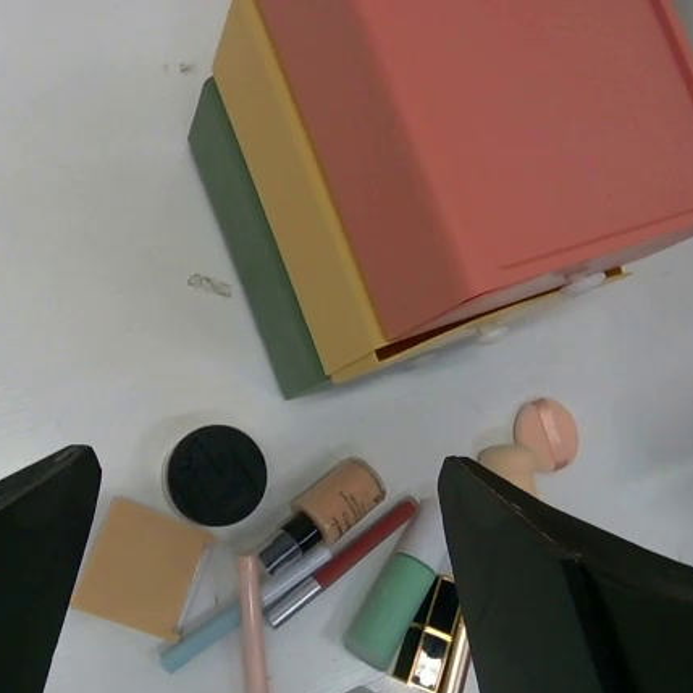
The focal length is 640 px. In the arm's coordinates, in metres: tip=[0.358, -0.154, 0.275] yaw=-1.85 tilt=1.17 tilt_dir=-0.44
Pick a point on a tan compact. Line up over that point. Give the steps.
Tan compact: pixel (139, 564)
Where the gripper would land: (134, 521)
Gap right in the picture ≈ 0.005 m
Gap up in the picture ≈ -0.026 m
Picture right, in the arm's axes = (cos(yaw), sin(yaw)) = (cos(-1.85), sin(-1.85)) = (-0.276, -0.961)
Picture up, in the arm's axes = (-sin(yaw), cos(yaw)) = (0.961, -0.276)
Move = gap right × picture right + gap up × picture up = 0.005 × (-0.276, -0.961) + (-0.026) × (0.961, -0.276) = (-0.026, 0.002) m
Target = tip + move = (0.358, -0.154) + (-0.026, 0.002) = (0.332, -0.152) m
Distance to move = √((-0.026)² + 0.002²) = 0.026 m
Lined up to begin with (within 0.02 m)? 0.026 ≥ 0.02, so no
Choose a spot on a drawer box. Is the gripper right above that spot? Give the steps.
Drawer box: pixel (485, 146)
Where the gripper would land: (134, 521)
Gap right in the picture ≈ 0.101 m
Gap up in the picture ≈ 0.138 m
Picture right, in the arm's axes = (cos(yaw), sin(yaw)) = (cos(-1.85), sin(-1.85)) = (-0.276, -0.961)
Picture up, in the arm's axes = (-sin(yaw), cos(yaw)) = (0.961, -0.276)
Move = gap right × picture right + gap up × picture up = 0.101 × (-0.276, -0.961) + 0.138 × (0.961, -0.276) = (0.105, -0.135) m
Target = tip + move = (0.358, -0.154) + (0.105, -0.135) = (0.463, -0.289) m
Distance to move = √(0.105² + (-0.135)²) = 0.171 m
Lined up (within 0.02 m)? 0.171 ≥ 0.02, so no
